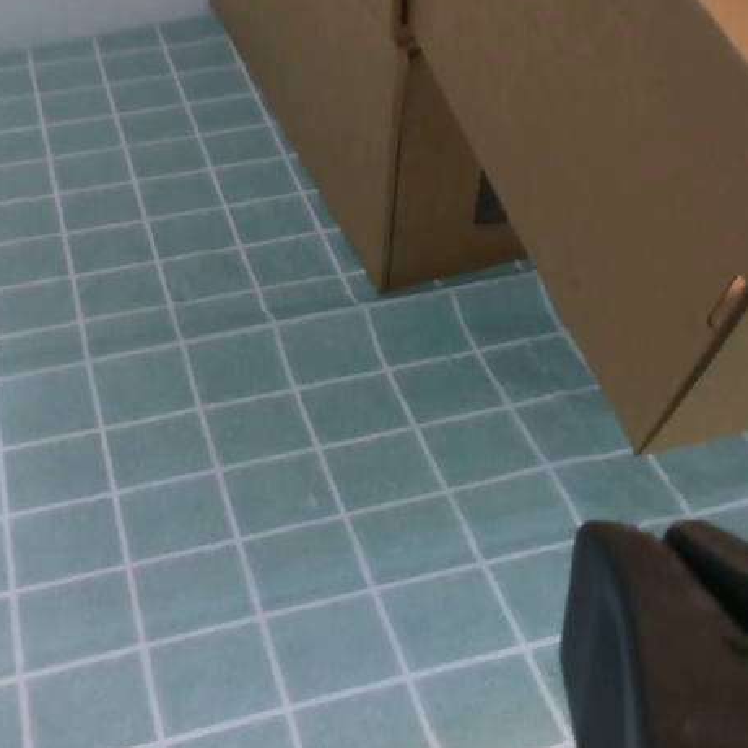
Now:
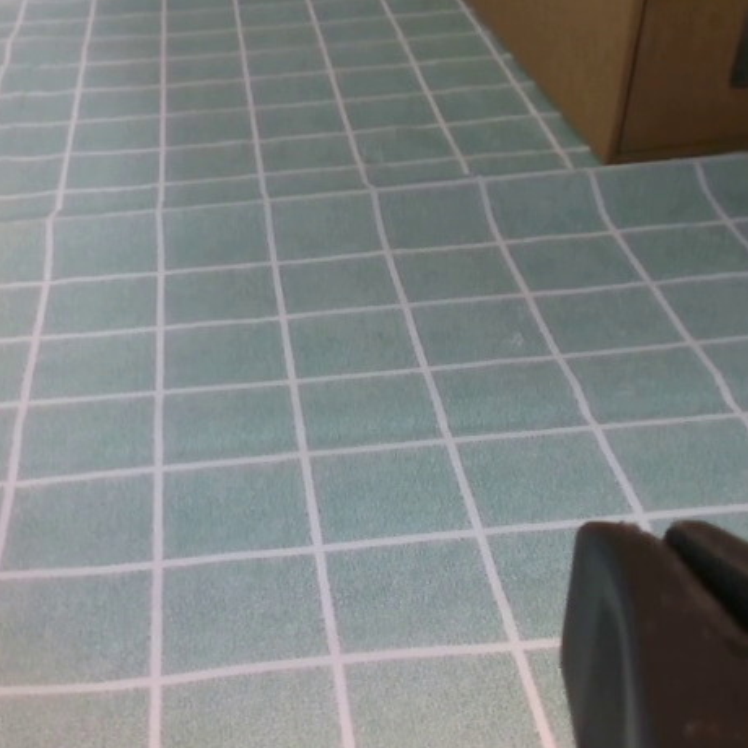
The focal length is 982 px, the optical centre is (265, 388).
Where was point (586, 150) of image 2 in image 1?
[363, 274]
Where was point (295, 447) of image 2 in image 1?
[135, 639]
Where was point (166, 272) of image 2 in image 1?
[4, 448]
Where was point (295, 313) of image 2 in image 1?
[124, 487]
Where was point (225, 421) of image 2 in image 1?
[73, 618]
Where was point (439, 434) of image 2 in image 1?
[253, 611]
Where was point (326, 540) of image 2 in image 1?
[167, 734]
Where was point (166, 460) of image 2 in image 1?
[27, 667]
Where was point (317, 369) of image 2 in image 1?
[148, 550]
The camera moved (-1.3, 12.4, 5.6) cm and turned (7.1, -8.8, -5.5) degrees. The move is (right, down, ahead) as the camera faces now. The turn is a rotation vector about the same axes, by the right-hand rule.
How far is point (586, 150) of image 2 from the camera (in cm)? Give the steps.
Same point in image 1: (363, 274)
Lens distortion: small
With the camera's turn undone = (363, 274) rotated by (-7.1, 8.8, 5.5) degrees = (523, 412)
Disparity in y = 412 - 150 = 262 px
Pixels from centre = 412 - 388 = 24 px
Depth = (focal length * move down - pixels from centre * move ahead) / disparity = (982 * 12.4 - 24 * 5.6) / 262 = (12176.8 - 134.4) / 262 = 12042.4 / 262 = 46.0 cm
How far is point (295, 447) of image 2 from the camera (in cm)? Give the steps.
Same point in image 1: (135, 639)
Lens distortion: small
With the camera's turn undone = (135, 639) rotated by (-7.1, 8.8, 5.5) degrees = (254, 763)
Disparity in y = 763 - 447 = 316 px
Pixels from centre = 763 - 388 = 375 px
Depth = (focal length * move down - pixels from centre * move ahead) / disparity = (982 * 12.4 - 375 * 5.6) / 316 = (12176.8 - 2100) / 316 = 10076.8 / 316 = 31.9 cm
